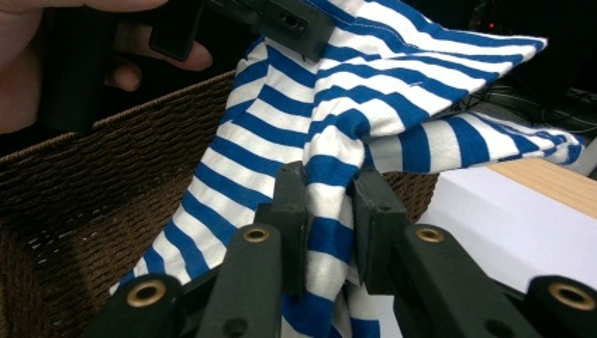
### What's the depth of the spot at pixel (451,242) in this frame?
The camera is 2.7 inches from the spot at pixel (451,242).

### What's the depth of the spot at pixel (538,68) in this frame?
The camera is 56.2 inches from the spot at pixel (538,68).

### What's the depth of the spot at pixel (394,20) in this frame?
The camera is 6.2 inches from the spot at pixel (394,20).

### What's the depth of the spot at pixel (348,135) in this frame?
The camera is 4.1 inches from the spot at pixel (348,135).

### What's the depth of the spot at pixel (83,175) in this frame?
The camera is 13.1 inches from the spot at pixel (83,175).

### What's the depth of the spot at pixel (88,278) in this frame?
The camera is 12.5 inches from the spot at pixel (88,278).

